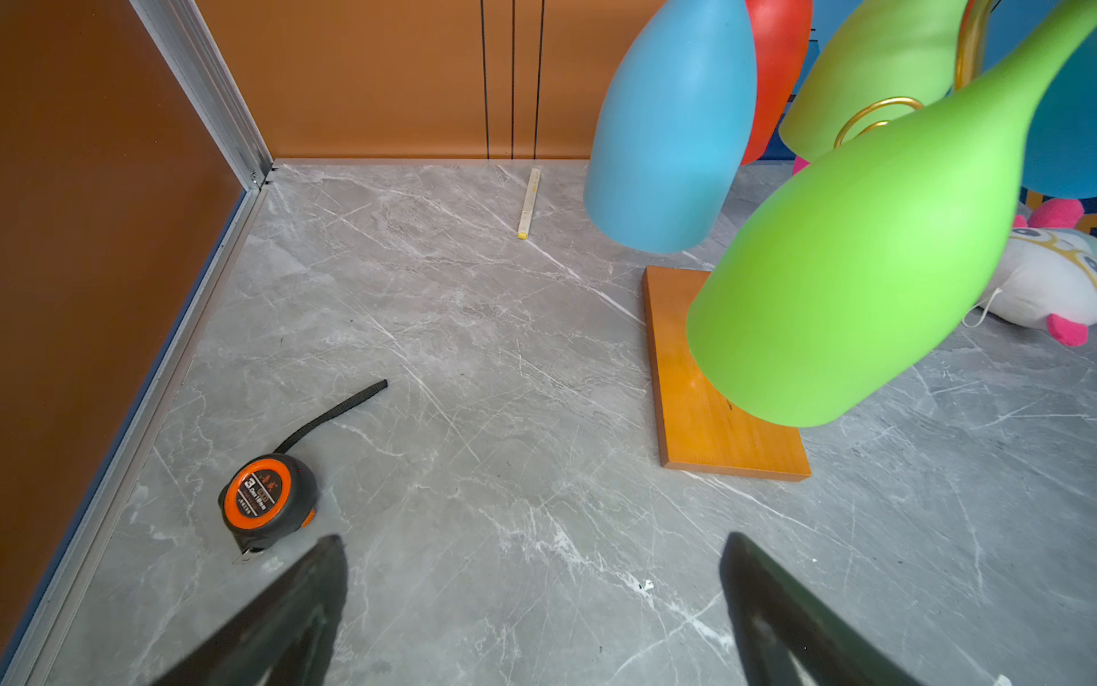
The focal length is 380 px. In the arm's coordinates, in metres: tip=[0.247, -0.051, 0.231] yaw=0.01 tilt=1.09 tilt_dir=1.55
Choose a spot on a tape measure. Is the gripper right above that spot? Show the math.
Tape measure: at (268, 498)
Going straight down, the gripper lands at: (512, 608)
Error right in the picture ≈ -0.174 m
Error up in the picture ≈ 0.060 m
Picture right, in the arm's axes = (cos(yaw), sin(yaw)) = (cos(0.01), sin(0.01)) = (1.000, 0.010)
Picture up, in the arm's axes = (-sin(yaw), cos(yaw)) = (-0.010, 1.000)
Move = error right × picture right + error up × picture up = -0.174 × (1.000, 0.010) + 0.060 × (-0.010, 1.000) = (-0.175, 0.058) m
Target = tip + move = (0.247, -0.051) + (-0.175, 0.058) = (0.072, 0.007) m
Distance to move = √((-0.175)² + 0.058²) = 0.184 m
Lined up (within 0.02 m)? 0.184 ≥ 0.02, so no
